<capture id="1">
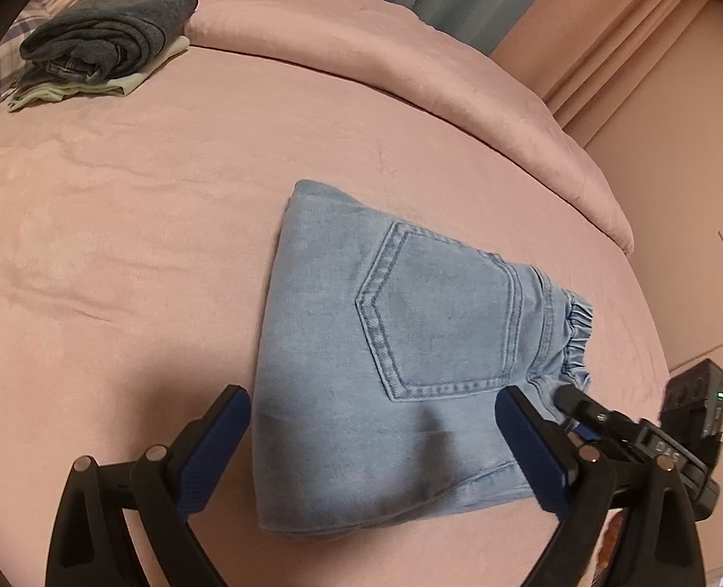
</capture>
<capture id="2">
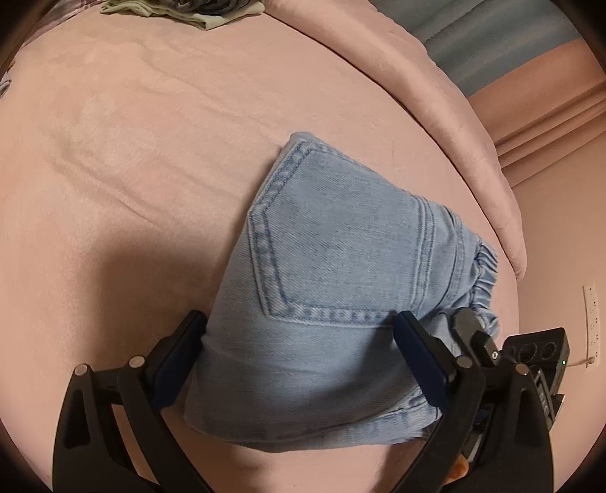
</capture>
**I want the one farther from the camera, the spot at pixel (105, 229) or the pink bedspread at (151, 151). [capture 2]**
the pink bedspread at (151, 151)

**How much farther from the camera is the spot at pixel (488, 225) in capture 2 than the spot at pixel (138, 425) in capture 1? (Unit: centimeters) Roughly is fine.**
37 cm

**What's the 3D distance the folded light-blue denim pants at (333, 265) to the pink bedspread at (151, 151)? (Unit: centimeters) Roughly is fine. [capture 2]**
13 cm

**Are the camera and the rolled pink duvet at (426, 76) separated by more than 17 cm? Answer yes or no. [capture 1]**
yes

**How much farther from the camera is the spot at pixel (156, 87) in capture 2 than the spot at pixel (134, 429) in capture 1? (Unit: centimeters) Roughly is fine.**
3 cm

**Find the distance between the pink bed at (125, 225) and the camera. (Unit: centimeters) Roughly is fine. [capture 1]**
14 cm

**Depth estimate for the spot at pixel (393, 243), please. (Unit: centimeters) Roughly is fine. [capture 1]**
16 cm

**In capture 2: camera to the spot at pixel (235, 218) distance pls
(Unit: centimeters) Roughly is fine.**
13 cm

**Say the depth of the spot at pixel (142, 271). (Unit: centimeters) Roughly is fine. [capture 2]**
9 cm

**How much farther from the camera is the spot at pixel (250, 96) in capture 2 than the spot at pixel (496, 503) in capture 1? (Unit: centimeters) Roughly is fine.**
4 cm

